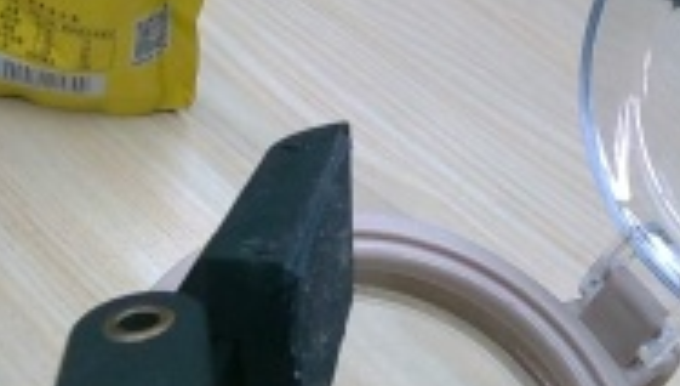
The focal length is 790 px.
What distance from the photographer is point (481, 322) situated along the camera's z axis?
0.437 ft

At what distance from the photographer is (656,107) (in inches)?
5.25

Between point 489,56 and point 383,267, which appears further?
point 489,56

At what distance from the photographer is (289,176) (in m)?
0.090

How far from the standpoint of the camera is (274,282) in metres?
0.073

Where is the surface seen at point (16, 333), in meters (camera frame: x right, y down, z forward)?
(-0.078, 0.034, 0.208)

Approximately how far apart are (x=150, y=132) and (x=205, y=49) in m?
0.057

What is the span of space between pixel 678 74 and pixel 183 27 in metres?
0.170

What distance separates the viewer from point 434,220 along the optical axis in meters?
0.283

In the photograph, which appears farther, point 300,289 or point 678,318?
point 678,318

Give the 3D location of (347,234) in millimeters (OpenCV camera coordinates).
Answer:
(1, 5, 100)

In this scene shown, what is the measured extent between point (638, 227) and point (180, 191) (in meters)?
0.163

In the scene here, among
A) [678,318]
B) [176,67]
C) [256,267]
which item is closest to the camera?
[256,267]

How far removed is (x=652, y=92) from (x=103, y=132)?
18.7cm

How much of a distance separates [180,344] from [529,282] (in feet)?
0.260

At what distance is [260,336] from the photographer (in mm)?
75

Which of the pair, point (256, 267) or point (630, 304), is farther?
point (630, 304)

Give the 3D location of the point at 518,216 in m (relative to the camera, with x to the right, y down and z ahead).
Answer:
(0.069, 0.009, 0.298)

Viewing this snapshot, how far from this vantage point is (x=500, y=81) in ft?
1.200

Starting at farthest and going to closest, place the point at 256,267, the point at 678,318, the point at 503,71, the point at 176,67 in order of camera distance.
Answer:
the point at 503,71 → the point at 176,67 → the point at 678,318 → the point at 256,267

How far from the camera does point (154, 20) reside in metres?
0.249

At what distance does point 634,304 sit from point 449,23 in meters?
0.284

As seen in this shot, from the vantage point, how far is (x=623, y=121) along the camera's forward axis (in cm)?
13.3
